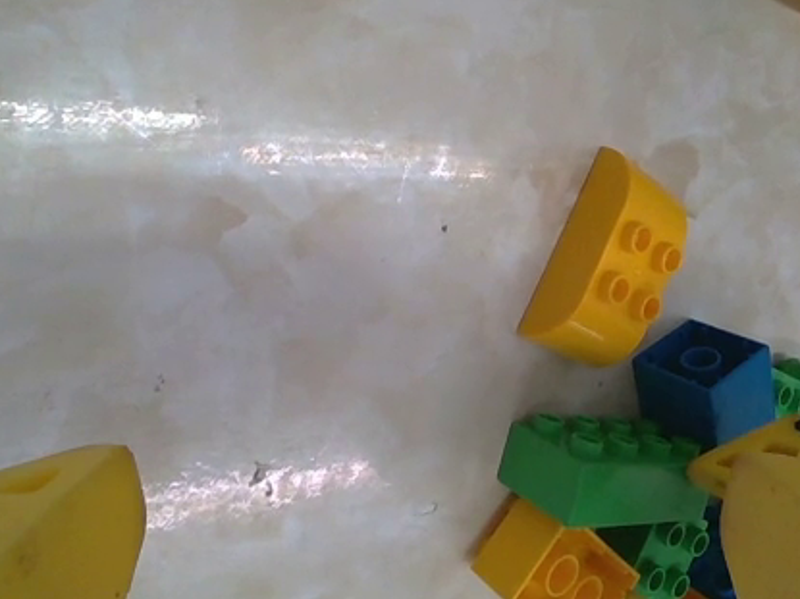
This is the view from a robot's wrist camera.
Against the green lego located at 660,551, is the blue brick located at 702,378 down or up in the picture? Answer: up
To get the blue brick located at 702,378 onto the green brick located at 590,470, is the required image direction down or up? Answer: down
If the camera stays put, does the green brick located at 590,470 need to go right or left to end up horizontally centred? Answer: left
